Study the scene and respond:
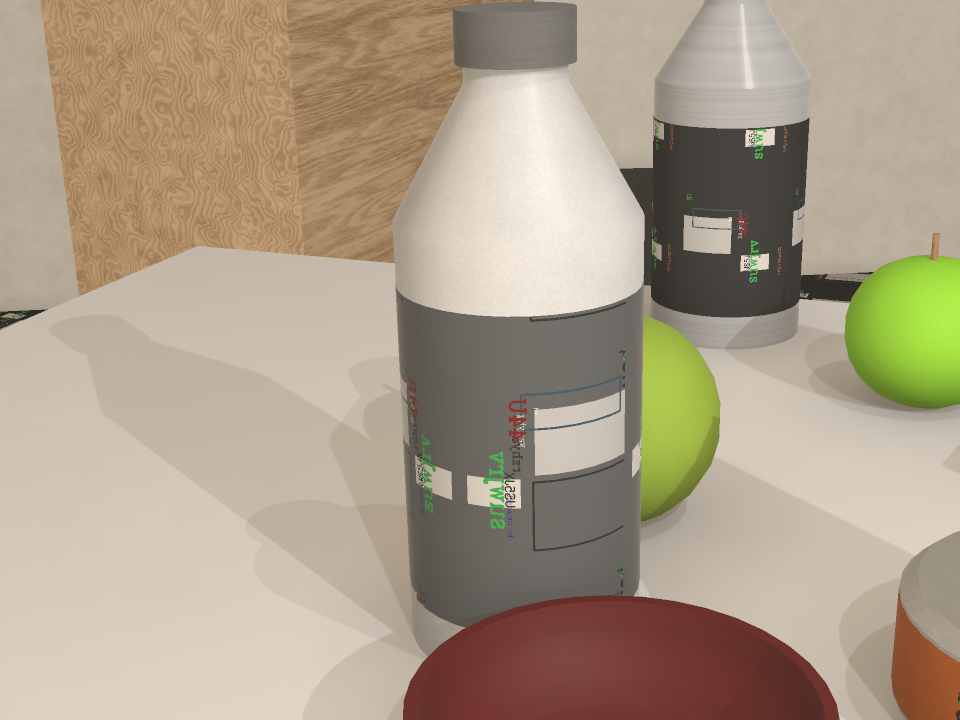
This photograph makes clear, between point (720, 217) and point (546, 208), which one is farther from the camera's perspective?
point (720, 217)

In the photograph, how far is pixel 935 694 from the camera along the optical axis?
31.0 centimetres

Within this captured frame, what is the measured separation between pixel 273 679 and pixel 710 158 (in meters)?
0.313

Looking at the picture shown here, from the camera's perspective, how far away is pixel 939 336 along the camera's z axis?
1.616ft

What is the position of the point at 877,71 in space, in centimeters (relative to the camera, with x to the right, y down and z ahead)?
(109.6, -79.5, 370.5)

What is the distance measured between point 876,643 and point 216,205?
1.274 metres

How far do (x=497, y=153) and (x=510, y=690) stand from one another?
130 millimetres

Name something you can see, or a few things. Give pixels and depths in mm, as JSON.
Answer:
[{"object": "bottle", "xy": [518, 337], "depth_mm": 319}]

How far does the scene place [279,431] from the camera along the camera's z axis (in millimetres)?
520

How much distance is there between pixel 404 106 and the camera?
1712 millimetres

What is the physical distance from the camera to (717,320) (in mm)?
593

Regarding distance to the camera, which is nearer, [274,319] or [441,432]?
[441,432]

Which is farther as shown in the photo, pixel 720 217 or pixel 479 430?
pixel 720 217

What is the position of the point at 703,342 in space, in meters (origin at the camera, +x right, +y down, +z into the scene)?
(0.099, -0.008, 0.598)

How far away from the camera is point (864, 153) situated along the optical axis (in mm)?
3779

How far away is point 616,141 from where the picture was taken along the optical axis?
371.9cm

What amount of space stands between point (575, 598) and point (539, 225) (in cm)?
9.6

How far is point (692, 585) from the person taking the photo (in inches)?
15.67
